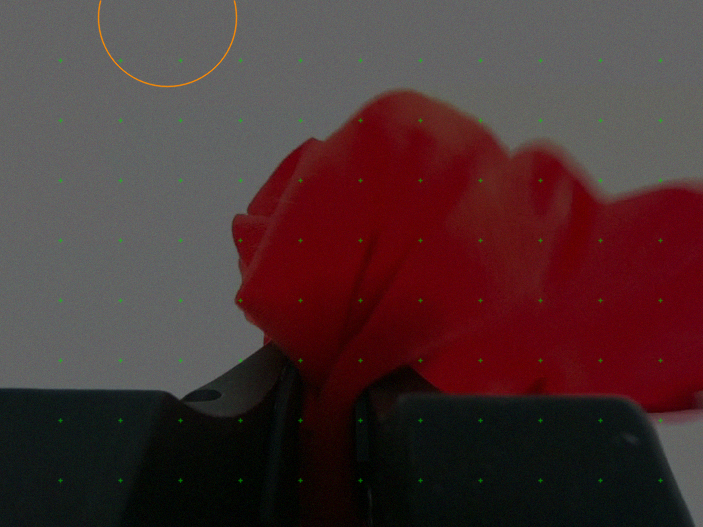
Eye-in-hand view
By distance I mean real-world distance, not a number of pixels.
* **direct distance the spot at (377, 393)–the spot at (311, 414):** 0.03 m
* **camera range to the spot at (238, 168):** 0.30 m
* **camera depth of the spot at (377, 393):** 0.08 m
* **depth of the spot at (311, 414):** 0.10 m
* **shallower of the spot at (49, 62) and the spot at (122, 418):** the spot at (122, 418)
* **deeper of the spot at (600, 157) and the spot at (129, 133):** the spot at (129, 133)
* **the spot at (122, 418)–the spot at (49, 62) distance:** 0.43 m
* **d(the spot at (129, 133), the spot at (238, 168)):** 0.10 m
